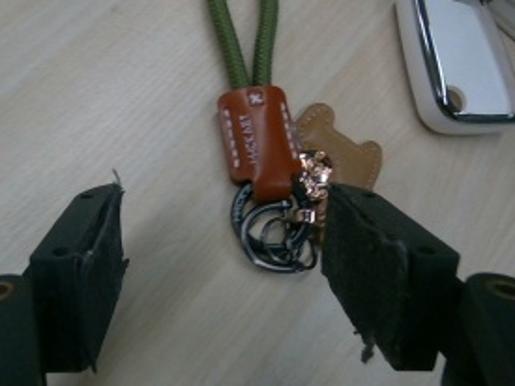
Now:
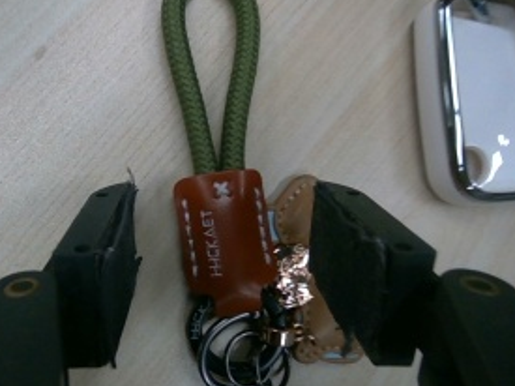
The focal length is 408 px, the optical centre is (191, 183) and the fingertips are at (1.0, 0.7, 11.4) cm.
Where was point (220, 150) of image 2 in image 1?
[252, 76]
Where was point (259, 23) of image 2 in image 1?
out of view
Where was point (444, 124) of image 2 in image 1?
[429, 75]
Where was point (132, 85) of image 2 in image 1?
[182, 34]
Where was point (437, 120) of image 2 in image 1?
[423, 73]
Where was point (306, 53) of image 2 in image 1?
[314, 19]
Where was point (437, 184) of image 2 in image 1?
[427, 117]
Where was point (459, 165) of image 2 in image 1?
[444, 103]
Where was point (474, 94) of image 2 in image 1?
[448, 51]
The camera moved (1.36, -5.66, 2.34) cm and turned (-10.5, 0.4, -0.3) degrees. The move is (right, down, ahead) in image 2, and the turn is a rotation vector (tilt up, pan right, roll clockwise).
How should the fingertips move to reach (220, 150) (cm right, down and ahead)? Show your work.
Same point in image 1: (252, 76)
Lens distortion: small
Corrected for the turn = (252, 76) rotated by (10.5, -0.4, 0.3) degrees = (254, -8)
Parallax in y = -8 − 150 = -158 px
Pixels from centre = -8 − 183 = -191 px
Depth = (focal length × move down − pixels from centre × move ahead) / parallax = (408 × (-5.66) − (-191) × 2.34) / (-158) = (-2309.28 − (-446.94)) / (-158) = -1862.34 / (-158) = 11.8 cm
Right of the camera = (x − centre x) × depth / focal length = (220 − 191) × 11.8 / 408 = 0.8 cm
Down from the camera = (y − centre y) × depth / focal length = (150 − 183) × 11.8 / 408 = -1.0 cm
From the fingertips = (right, down, depth) − fingertips = (0.8, -1.0, 11.8) − (1.0, 0.7, 11.4) = (-0.2, -1.7, 0.4) cm
Is that point where the fingertips would close? maybe
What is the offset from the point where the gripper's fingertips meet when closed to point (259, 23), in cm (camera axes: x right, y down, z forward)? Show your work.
Same point in image 1: out of view, so can't triangulate
Depth ≈ 12.5 cm
Right of the camera = (x − centre x) × depth / focal length = (259 − 191) × 12.5 / 408 = 2.1 cm
Down from the camera = (y − centre y) × depth / focal length = (23 − 183) × 12.5 / 408 = -4.9 cm
From the fingertips = (right, down, depth) − fingertips = (2.1, -4.9, 12.5) − (1.0, 0.7, 11.4) = (1.1, -5.6, 1.1) cm
Is that point where the fingertips would close? no
